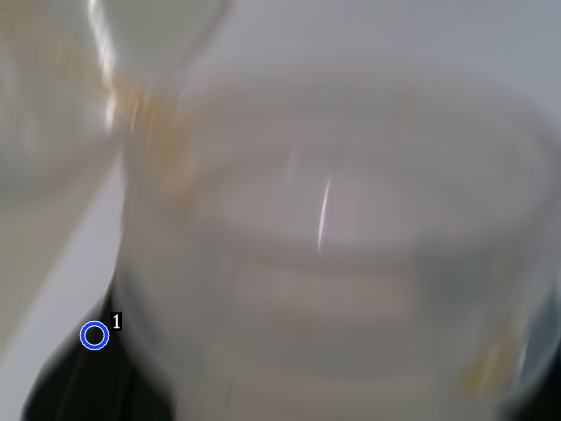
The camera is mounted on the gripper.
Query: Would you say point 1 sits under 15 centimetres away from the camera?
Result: Yes
